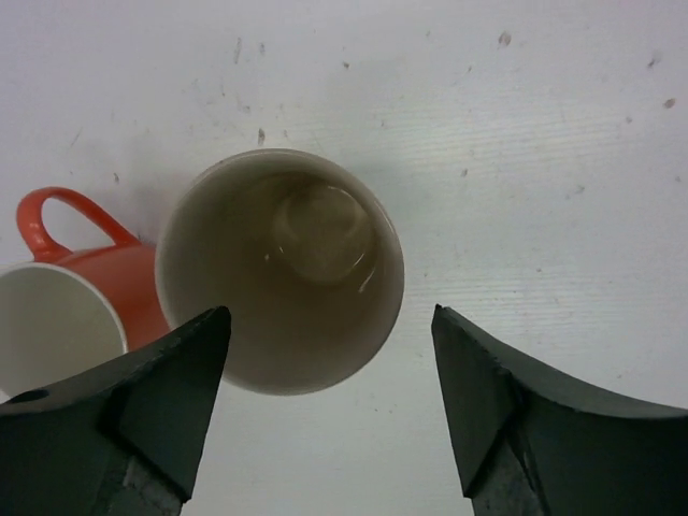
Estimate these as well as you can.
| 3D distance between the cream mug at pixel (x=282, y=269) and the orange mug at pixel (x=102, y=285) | 0.102 meters |
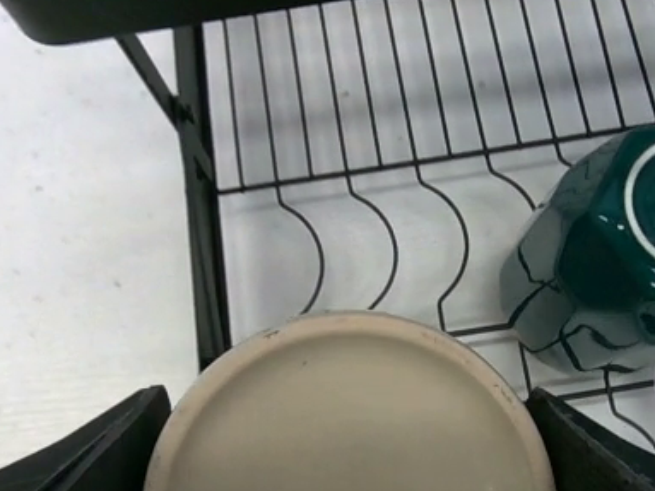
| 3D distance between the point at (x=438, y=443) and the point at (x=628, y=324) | 0.139 meters |
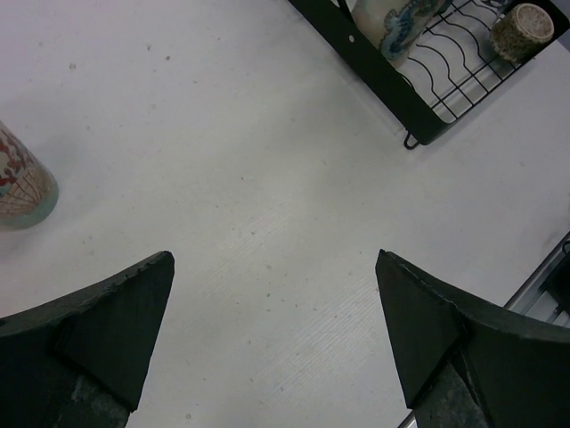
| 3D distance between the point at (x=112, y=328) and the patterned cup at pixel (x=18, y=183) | 0.260 meters |
